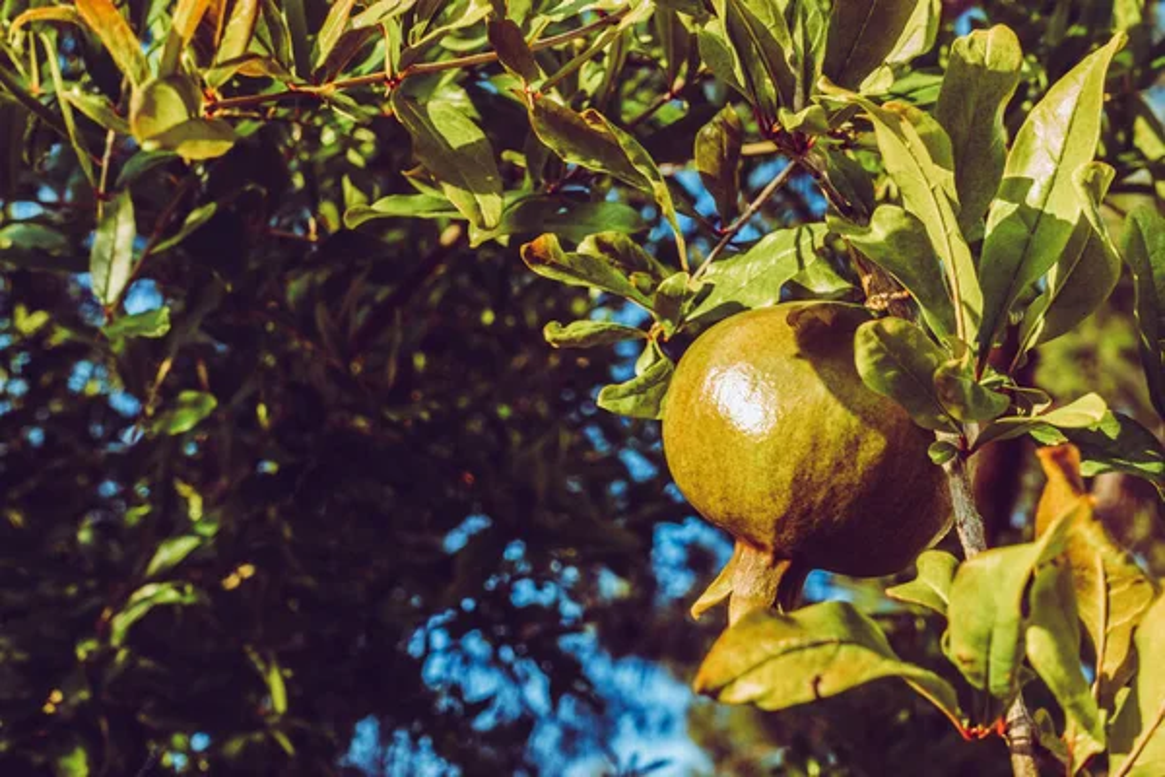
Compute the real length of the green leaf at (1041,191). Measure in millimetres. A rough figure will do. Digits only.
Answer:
82
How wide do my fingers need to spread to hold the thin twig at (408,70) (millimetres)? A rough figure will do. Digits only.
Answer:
3
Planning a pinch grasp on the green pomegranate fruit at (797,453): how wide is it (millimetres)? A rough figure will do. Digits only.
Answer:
72
